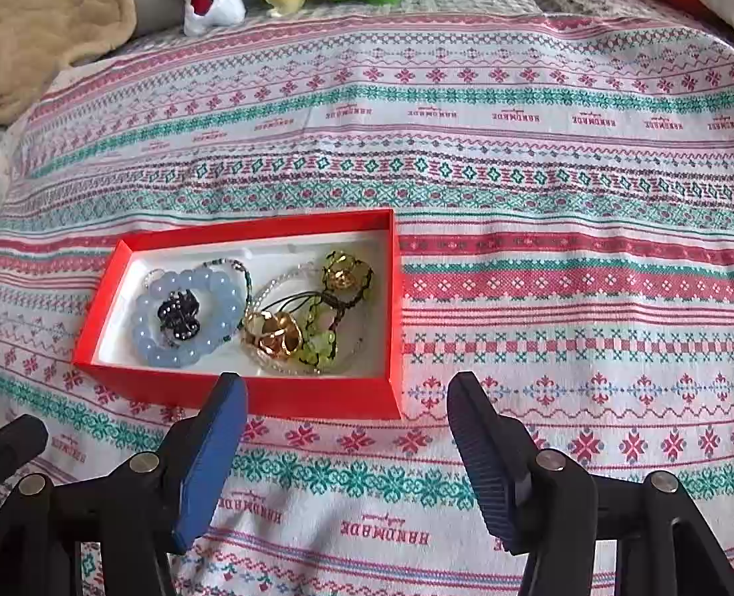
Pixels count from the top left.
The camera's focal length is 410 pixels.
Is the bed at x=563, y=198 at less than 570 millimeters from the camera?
yep

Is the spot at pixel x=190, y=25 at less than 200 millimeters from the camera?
nope

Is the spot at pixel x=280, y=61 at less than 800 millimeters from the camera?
yep

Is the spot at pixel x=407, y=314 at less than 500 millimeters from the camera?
yep

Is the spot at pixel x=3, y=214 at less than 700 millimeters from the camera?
yep

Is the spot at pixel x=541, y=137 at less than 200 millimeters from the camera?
nope

